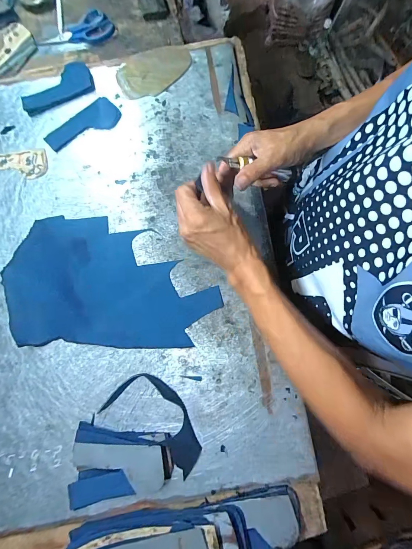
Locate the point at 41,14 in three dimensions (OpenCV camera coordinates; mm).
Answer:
(-345, -556, 607)

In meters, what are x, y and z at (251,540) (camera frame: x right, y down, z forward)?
(0.068, 0.368, 0.431)

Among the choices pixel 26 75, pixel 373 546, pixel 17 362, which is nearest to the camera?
pixel 17 362

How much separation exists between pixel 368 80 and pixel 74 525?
193.4cm

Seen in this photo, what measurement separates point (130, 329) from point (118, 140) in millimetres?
342

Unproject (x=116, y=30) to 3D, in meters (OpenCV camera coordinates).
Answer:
(-0.181, -0.510, 0.578)

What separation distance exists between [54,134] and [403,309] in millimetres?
618

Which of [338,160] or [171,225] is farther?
[171,225]

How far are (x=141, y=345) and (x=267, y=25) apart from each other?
2.101m

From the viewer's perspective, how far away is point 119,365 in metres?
0.497

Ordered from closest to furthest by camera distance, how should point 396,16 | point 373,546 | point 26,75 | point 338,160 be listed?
point 338,160
point 26,75
point 373,546
point 396,16

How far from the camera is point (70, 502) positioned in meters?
0.477

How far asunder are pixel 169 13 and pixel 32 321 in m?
0.658

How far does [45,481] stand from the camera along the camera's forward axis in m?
0.488

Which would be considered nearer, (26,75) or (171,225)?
(171,225)

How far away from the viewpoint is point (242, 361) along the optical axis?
1.558ft

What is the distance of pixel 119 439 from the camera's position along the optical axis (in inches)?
18.86

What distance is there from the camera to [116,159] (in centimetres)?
53.1

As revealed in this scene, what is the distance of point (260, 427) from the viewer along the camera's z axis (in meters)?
0.460

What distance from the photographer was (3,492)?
19.40 inches

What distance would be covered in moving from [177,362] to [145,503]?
0.648 ft

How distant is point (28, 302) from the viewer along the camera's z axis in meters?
0.504

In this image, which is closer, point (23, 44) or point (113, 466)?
point (113, 466)
